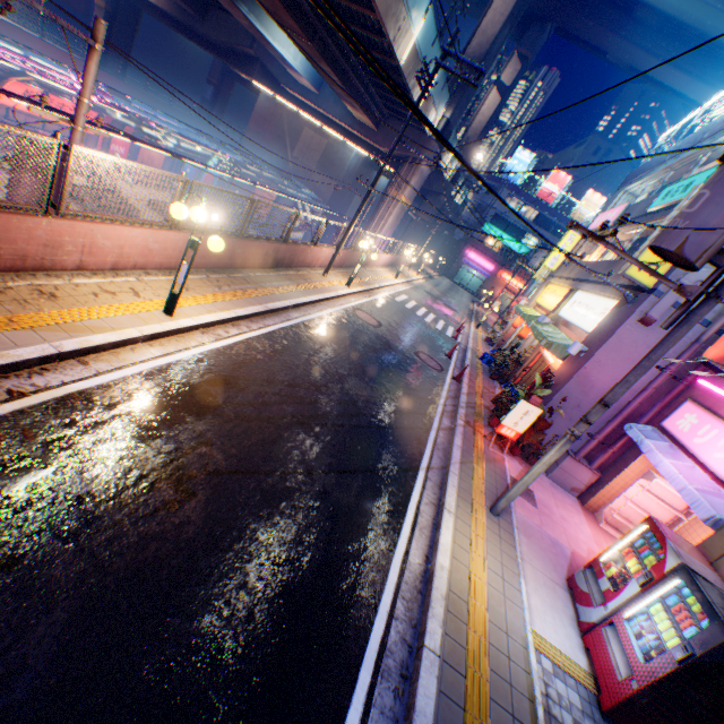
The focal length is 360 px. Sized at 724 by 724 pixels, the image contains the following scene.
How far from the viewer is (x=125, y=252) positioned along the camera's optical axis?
7434mm

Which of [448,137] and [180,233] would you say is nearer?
[180,233]

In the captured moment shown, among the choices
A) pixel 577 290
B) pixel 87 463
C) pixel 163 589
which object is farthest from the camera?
pixel 577 290

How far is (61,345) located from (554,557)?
974 centimetres

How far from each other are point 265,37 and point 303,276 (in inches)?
642

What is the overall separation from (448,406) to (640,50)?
124 ft

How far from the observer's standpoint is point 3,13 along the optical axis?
7359 millimetres

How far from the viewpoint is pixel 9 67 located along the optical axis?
13.7 metres

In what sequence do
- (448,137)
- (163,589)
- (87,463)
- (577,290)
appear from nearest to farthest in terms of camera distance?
(163,589) < (87,463) < (577,290) < (448,137)

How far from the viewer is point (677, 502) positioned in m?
9.79

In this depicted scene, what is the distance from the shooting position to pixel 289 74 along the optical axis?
90.3ft

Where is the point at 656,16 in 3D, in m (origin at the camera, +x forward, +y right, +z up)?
(27.45, 22.35, 26.21)

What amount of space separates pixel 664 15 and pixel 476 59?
14226 mm

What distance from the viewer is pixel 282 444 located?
632 centimetres

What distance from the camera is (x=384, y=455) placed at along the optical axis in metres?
7.71

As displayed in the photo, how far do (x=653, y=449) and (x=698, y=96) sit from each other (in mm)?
38974

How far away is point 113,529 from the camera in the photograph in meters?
3.86

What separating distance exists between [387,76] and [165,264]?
6.88 meters

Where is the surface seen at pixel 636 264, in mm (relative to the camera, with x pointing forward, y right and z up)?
(5902, 4473, 1595)

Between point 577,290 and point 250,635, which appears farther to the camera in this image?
point 577,290

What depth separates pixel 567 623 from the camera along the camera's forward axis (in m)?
6.13

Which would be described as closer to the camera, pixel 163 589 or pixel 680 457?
pixel 163 589

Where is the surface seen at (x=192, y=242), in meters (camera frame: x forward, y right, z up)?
(6.67, -3.12, 2.20)
